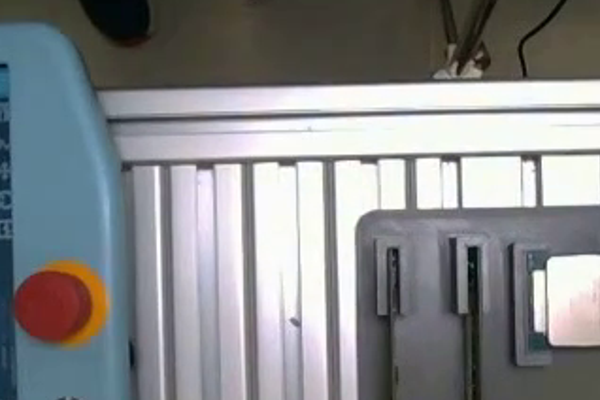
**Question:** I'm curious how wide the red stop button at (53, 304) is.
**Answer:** about 3 centimeters

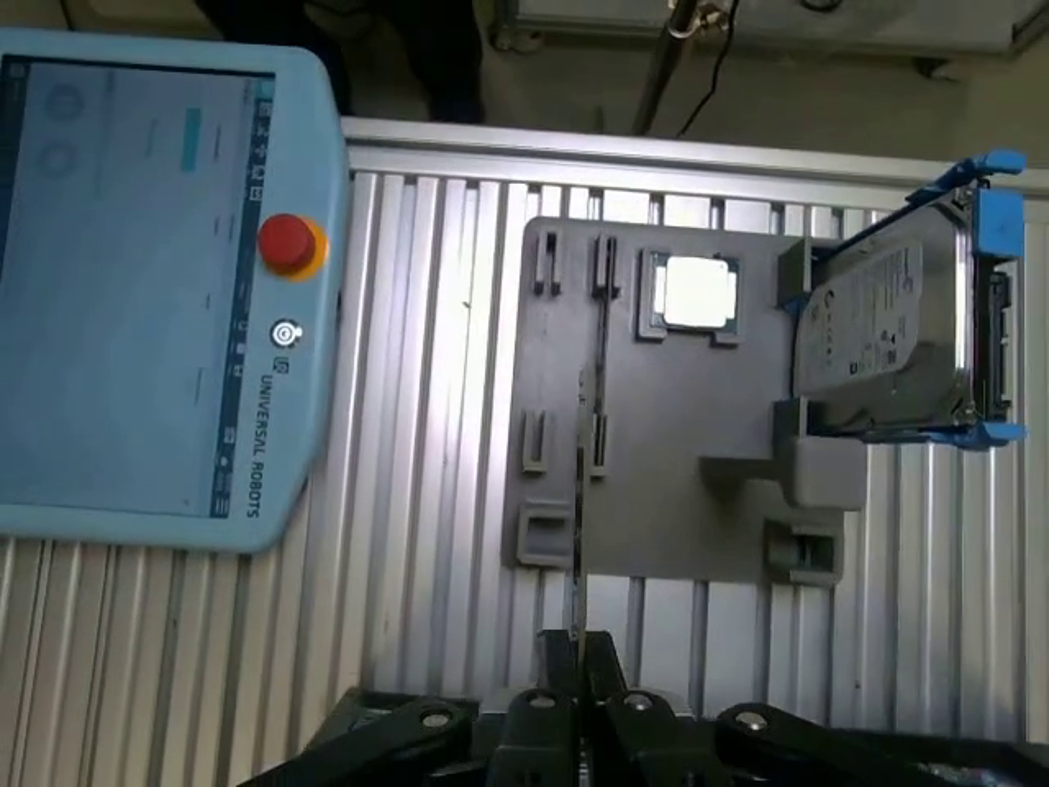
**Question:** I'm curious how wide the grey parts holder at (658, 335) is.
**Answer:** about 17 centimeters

